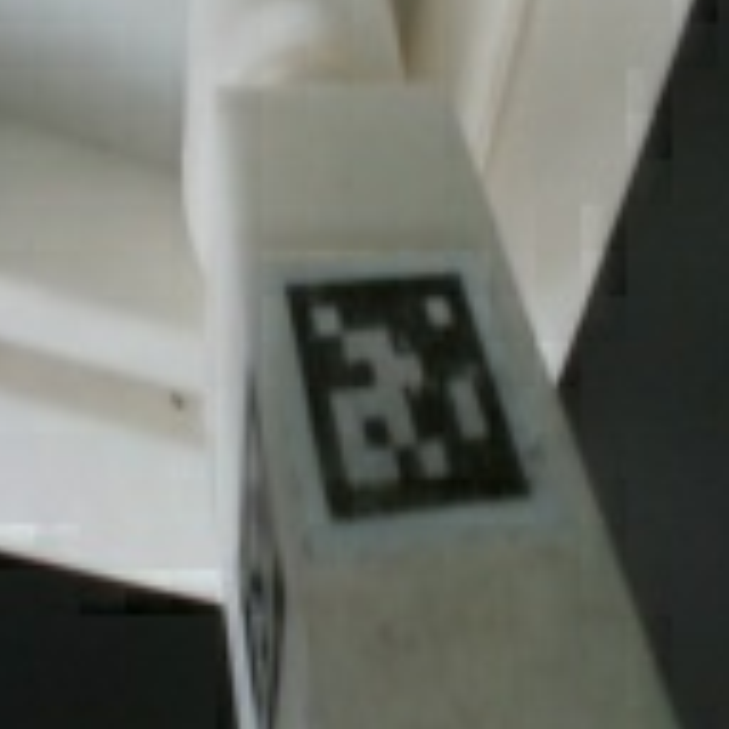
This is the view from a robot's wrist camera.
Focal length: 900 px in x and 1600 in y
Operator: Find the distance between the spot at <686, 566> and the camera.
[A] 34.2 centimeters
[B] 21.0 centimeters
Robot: B
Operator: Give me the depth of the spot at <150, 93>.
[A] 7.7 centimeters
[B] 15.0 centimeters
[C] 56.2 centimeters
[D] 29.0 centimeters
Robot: B
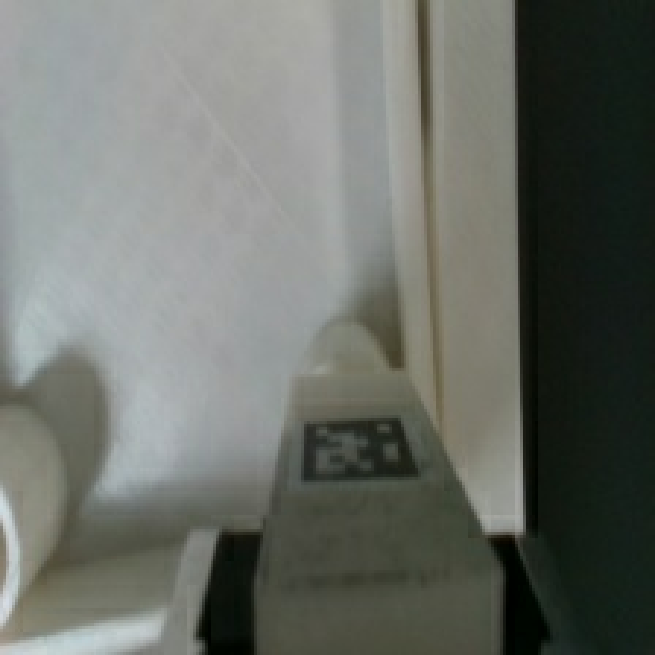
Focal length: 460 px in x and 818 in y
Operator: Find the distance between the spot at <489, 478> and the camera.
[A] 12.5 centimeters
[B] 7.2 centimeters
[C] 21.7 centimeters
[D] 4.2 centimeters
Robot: A
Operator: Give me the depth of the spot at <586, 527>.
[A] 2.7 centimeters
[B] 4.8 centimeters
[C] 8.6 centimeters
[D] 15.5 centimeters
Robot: D
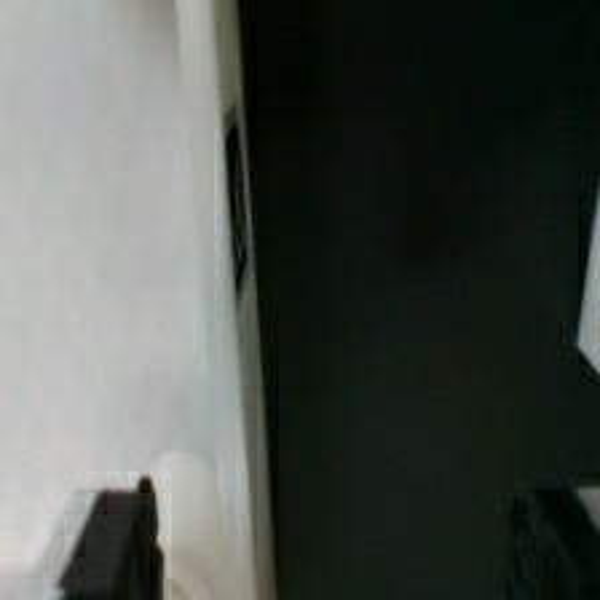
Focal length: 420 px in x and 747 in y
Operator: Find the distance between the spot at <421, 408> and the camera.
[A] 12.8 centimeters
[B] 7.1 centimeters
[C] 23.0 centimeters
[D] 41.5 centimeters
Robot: A
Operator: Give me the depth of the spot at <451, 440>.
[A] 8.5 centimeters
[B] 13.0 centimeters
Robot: B
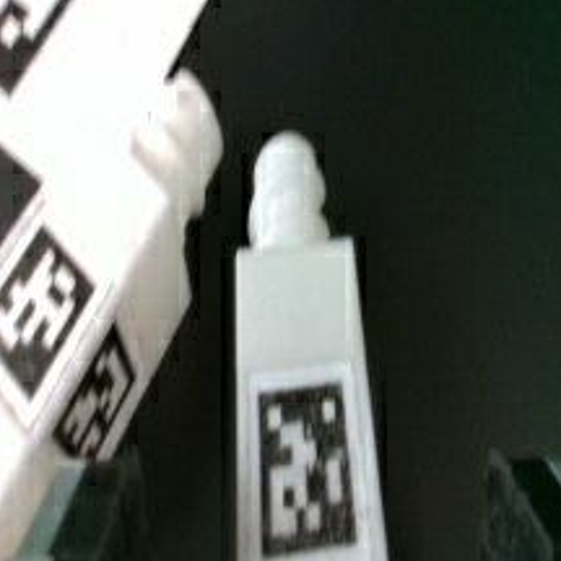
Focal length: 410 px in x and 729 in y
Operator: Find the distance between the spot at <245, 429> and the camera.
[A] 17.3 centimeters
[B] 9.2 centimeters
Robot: B
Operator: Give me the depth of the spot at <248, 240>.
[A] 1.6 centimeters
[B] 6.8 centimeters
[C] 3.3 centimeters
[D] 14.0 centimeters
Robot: D
